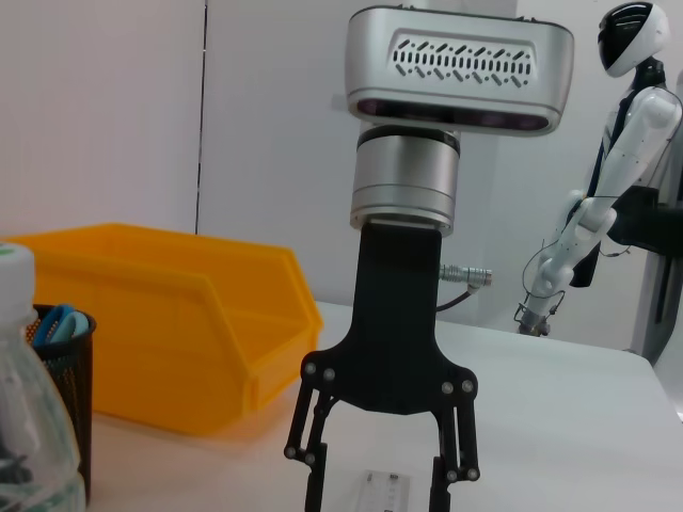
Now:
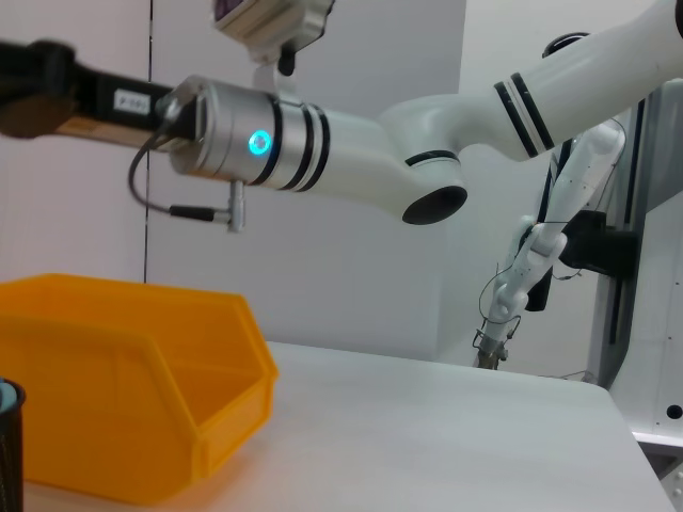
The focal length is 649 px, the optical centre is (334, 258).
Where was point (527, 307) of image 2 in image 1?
[572, 283]
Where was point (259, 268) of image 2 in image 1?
[306, 229]
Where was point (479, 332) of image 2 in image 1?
[521, 306]
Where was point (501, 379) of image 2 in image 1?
[544, 346]
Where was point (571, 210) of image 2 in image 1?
[622, 185]
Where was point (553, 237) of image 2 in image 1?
[602, 212]
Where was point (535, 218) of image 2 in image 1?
[584, 192]
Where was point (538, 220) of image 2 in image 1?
[587, 194]
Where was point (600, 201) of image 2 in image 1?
[652, 176]
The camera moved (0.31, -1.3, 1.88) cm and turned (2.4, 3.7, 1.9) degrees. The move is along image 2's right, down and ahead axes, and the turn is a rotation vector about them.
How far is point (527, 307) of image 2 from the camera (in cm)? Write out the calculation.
In image 1: (572, 283)
Lens distortion: small
With the camera's turn undone = (572, 283) rotated by (-2.4, -3.7, -1.9) degrees = (527, 302)
Disparity in y = 302 - 307 = -5 px, too small to triangulate
Estimated depth ~ 207.0 cm
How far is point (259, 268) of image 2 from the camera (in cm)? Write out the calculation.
In image 1: (306, 229)
Lens distortion: small
With the camera's turn undone = (306, 229) rotated by (-2.4, -3.7, -1.9) degrees = (263, 258)
Disparity in y = 258 - 268 = -10 px
Pixels from centre = 258 - 258 = 0 px
Depth = (focal length * move down - pixels from centre * move ahead) / disparity = (649 * (-1.3) - 0 * 1.88) / (-10) = (-843.7 - 0) / (-10) = -843.7 / (-10) = 84.4 cm
